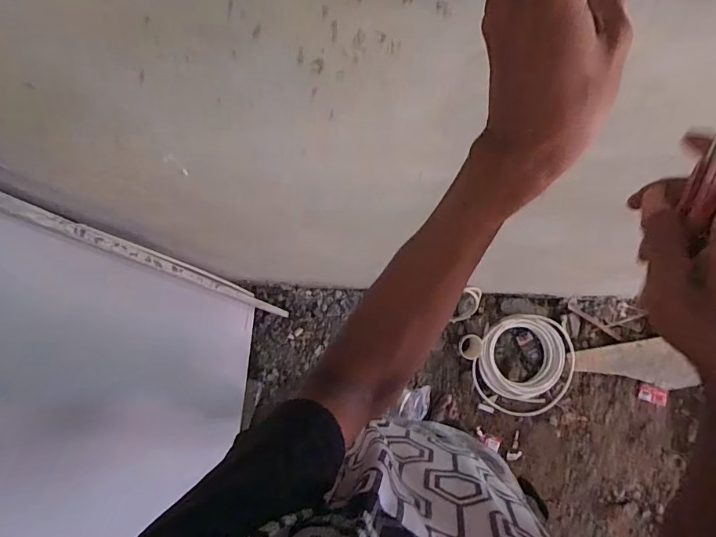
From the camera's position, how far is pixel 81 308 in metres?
0.735

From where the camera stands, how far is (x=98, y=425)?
86.2cm

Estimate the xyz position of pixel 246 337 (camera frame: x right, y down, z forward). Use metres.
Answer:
(-0.330, 0.204, 1.312)

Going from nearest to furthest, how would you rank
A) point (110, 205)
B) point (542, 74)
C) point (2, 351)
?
point (542, 74) < point (2, 351) < point (110, 205)

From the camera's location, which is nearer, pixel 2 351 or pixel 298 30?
pixel 298 30

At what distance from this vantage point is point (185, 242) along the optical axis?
88.2 cm

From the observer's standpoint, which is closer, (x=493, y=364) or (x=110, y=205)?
(x=110, y=205)

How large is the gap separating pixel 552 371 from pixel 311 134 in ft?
4.070

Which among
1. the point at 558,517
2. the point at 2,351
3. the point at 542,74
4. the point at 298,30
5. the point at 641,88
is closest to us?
the point at 542,74

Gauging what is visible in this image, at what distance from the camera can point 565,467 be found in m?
1.372

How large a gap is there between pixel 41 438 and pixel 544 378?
4.290 ft

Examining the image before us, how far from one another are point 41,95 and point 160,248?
481 millimetres

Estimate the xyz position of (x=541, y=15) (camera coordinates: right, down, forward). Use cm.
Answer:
(8.7, -12.0, 21.1)

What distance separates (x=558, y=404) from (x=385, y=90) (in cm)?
131.7

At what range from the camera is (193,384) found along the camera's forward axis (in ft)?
3.593

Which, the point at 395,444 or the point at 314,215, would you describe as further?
the point at 314,215

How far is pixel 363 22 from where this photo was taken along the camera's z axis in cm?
32.4

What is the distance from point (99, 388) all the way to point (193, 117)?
628mm

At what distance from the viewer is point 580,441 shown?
138.6cm

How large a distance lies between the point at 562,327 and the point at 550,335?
0.047 metres

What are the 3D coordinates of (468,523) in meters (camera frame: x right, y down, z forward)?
(0.085, 0.196, 0.341)

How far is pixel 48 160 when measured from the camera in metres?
0.542

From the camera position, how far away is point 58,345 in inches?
28.12
